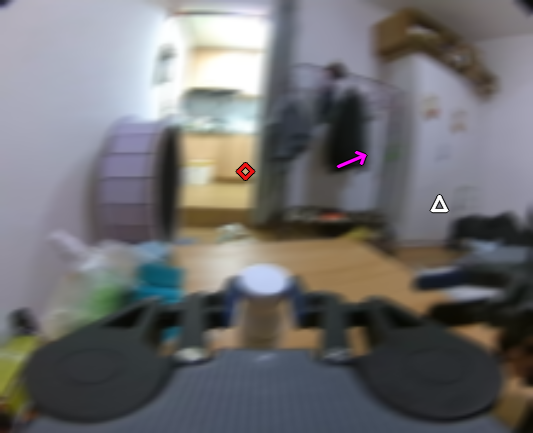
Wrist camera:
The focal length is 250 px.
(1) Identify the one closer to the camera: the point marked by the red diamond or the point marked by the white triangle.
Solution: The point marked by the white triangle.
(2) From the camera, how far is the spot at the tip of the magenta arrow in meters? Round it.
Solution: 1.75 metres.
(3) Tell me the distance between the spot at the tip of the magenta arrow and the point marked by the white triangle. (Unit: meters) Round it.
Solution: 0.99 metres.
